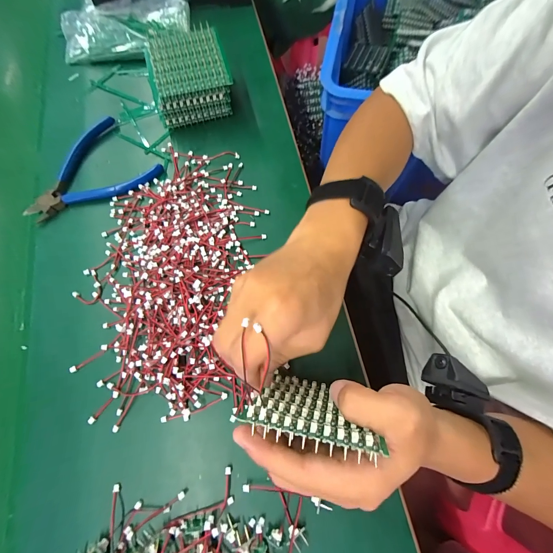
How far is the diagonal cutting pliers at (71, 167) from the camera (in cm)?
31.4
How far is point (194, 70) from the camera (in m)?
0.302
